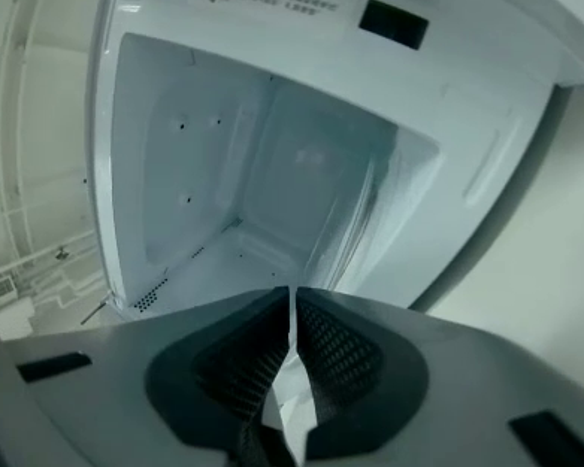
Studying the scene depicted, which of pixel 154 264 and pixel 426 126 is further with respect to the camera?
pixel 154 264

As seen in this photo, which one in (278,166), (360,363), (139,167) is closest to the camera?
(360,363)

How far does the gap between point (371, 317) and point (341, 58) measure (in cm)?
9.4

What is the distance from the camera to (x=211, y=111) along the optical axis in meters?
0.221

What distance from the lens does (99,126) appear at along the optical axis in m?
0.113

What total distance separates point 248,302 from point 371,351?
0.051 meters

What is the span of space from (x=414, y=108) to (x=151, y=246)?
0.274m

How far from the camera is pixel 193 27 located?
66 mm

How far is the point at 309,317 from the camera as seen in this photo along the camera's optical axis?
10.3 centimetres

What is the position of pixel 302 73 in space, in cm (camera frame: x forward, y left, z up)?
(6.6, -0.4, 5.6)

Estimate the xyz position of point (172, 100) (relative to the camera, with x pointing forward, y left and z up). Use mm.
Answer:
(151, 100, 105)

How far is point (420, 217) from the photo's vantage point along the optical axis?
8.1 centimetres

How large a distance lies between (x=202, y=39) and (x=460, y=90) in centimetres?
10.3

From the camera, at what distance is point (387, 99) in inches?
2.46

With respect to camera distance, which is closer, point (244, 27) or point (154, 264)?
point (244, 27)

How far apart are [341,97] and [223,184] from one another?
1.020 feet

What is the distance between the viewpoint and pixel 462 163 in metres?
0.066

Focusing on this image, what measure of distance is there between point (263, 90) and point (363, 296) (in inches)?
11.73

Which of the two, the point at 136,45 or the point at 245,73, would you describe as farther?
the point at 245,73

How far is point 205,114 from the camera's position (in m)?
0.214

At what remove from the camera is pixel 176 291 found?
0.288m

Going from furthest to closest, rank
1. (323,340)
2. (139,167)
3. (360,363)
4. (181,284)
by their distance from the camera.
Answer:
(181,284) > (139,167) > (323,340) > (360,363)

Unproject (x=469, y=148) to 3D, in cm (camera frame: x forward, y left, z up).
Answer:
(6.2, -6.3, 2.7)
